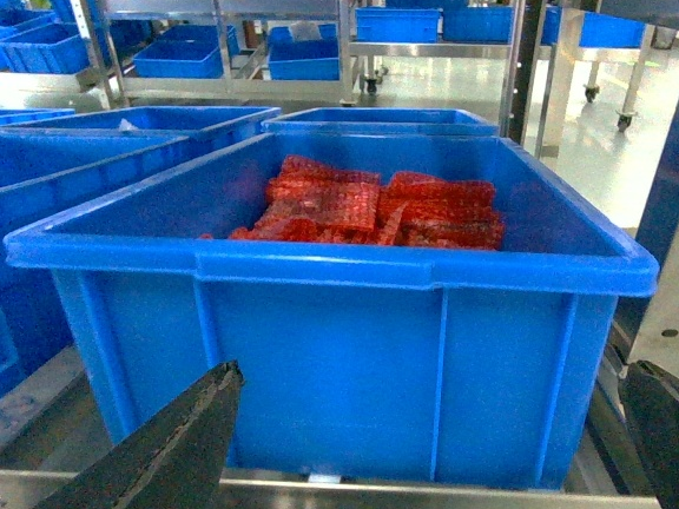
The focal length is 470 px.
**Is the blue crate located at (x=436, y=364) leftward or rightward of the gripper?**
In the photo, the blue crate located at (x=436, y=364) is found to the right of the gripper.

**In gripper-forward terms, how far away is the blue crate located at (x=436, y=364) from the tips?**
Only counting the approach direction, the blue crate located at (x=436, y=364) is forward of the fingertip plane by 126mm.

